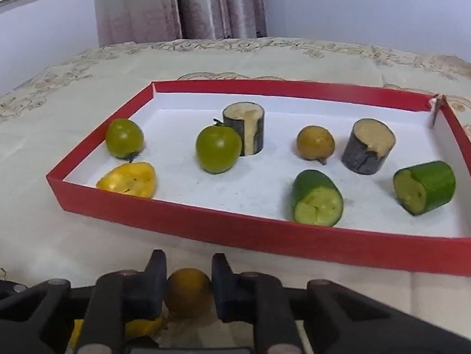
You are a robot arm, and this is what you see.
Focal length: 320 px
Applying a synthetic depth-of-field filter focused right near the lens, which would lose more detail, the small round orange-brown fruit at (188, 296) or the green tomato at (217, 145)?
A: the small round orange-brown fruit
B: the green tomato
B: the green tomato

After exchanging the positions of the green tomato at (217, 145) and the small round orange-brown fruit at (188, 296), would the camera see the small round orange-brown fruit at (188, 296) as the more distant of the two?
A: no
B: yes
B: yes

